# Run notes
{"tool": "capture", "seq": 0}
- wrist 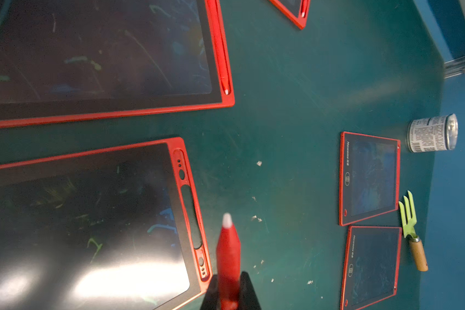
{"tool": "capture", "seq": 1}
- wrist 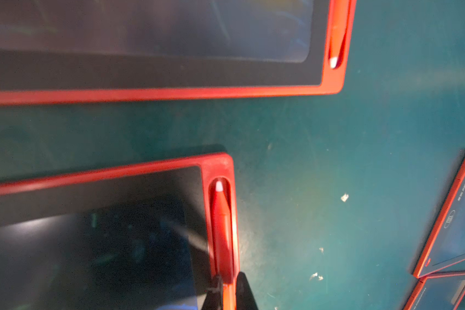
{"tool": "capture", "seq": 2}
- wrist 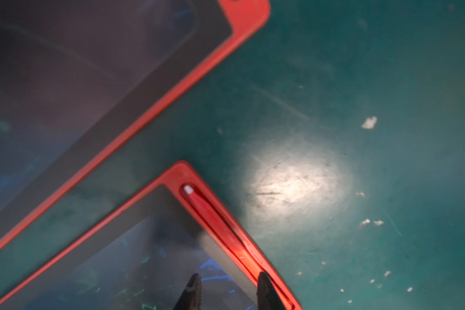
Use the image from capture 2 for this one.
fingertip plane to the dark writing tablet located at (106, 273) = 0.012 m
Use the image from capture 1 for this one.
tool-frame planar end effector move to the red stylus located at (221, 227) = 0.004 m to the left / 0.030 m up
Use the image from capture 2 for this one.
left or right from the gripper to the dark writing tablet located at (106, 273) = left
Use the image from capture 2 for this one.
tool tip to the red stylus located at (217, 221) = 0.027 m
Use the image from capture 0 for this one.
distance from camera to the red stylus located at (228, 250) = 0.080 m
